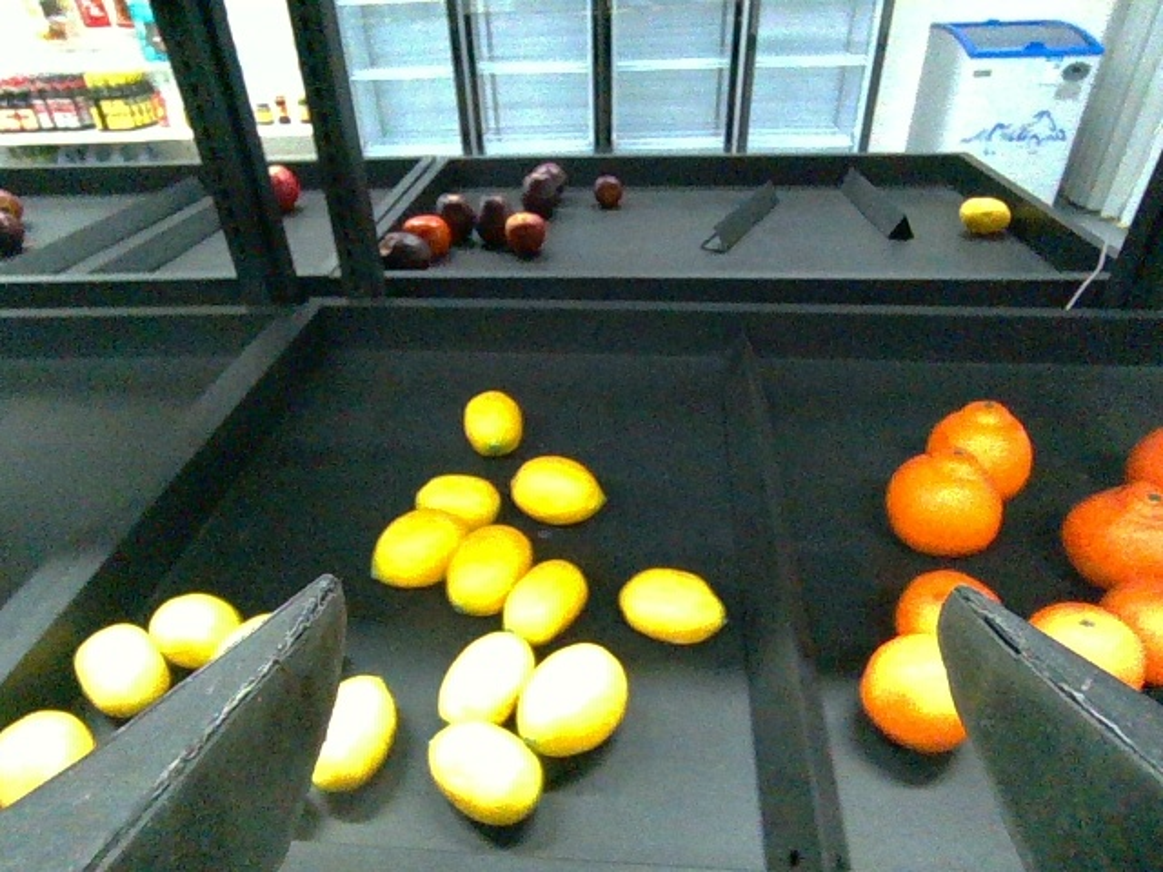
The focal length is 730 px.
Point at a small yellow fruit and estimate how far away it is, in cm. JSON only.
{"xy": [482, 767], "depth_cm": 44.5}
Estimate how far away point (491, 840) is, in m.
0.454
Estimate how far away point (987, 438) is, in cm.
68.4
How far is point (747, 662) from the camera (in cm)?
56.0
